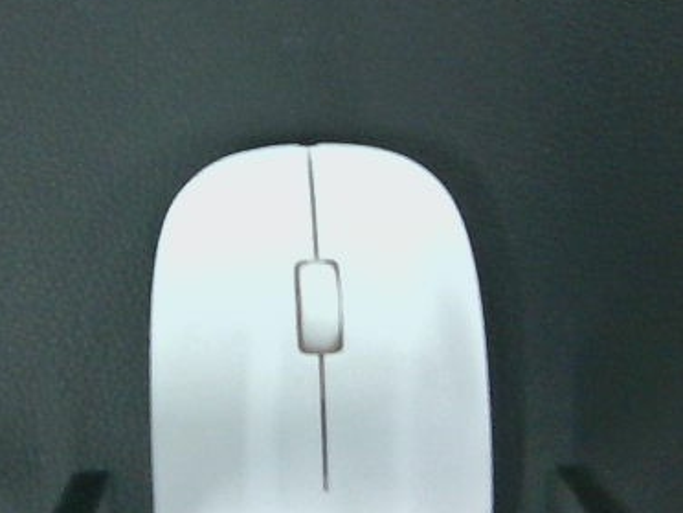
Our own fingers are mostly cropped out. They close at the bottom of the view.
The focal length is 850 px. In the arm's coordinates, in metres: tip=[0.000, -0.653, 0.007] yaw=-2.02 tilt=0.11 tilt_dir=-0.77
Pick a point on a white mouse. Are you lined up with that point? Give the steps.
White mouse: pixel (320, 396)
Where the gripper would land: (327, 500)
Error right in the image: about -0.003 m
Error up in the image: about 0.024 m
Image right, in the arm's axes = (cos(yaw), sin(yaw)) = (cos(-2.02), sin(-2.02)) = (-0.434, -0.901)
Image up, in the arm's axes = (-sin(yaw), cos(yaw)) = (0.901, -0.434)
Move = error right * image right + error up * image up = -0.003 * (-0.434, -0.901) + 0.024 * (0.901, -0.434) = (0.023, -0.008) m
New position = tip + move = (0.000, -0.653) + (0.023, -0.008) = (0.023, -0.661) m
Length of the move = sqrt(0.023^2 + (-0.008)^2) = 0.024 m
Lined up (within 0.02 m)? 0.024 >= 0.02, so no
